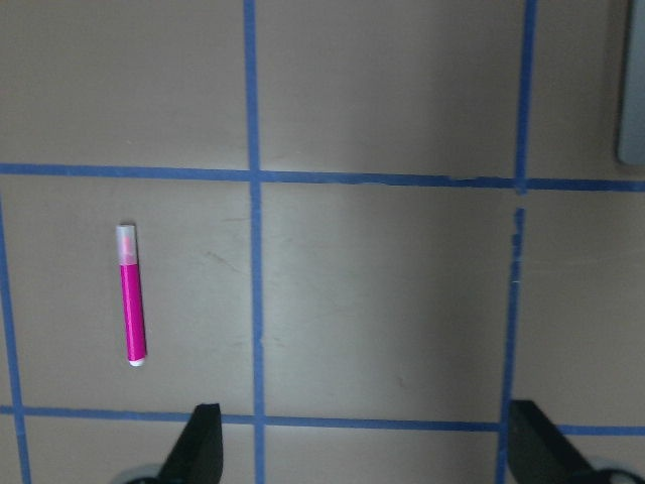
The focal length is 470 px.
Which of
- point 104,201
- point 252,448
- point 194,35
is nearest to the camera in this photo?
point 194,35

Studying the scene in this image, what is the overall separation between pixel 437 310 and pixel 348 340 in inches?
3.54

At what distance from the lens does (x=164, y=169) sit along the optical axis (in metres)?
0.421

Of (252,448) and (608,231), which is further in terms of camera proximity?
(252,448)

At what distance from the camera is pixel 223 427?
46.6 cm

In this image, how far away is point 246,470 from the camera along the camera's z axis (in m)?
0.473

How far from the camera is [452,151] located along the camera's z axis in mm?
416

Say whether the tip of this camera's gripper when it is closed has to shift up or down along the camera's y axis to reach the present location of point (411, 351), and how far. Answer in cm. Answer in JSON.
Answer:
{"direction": "down", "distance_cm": 4.6}

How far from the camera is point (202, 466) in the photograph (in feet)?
0.405

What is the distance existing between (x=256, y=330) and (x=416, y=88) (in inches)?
10.44

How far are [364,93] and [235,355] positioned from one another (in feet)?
0.891

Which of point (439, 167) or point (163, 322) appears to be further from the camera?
point (163, 322)

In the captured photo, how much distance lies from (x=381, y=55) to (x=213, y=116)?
15.5 centimetres

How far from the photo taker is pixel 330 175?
0.421 meters

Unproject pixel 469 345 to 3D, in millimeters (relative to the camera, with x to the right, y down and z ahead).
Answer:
(138, 97, 448)

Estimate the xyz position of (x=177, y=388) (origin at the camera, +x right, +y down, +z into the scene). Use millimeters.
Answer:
(-144, 142, 458)

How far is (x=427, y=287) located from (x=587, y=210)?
15.9cm

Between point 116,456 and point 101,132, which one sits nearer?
point 101,132

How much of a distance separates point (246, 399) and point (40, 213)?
0.260 m

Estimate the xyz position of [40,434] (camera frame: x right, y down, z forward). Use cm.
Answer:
(-28.9, 19.3, 47.3)

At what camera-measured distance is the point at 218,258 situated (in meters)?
0.435

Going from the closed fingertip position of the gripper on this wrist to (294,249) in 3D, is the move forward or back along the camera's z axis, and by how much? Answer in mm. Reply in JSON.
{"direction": "forward", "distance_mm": 273}

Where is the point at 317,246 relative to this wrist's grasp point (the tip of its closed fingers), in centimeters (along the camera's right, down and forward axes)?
(-1.9, -5.5, 27.2)

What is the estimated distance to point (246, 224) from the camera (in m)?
0.429

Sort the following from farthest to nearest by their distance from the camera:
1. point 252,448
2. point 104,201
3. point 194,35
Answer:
point 252,448 > point 104,201 > point 194,35

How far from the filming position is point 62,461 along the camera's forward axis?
0.478 m

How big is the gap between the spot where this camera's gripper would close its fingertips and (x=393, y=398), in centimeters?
31.7
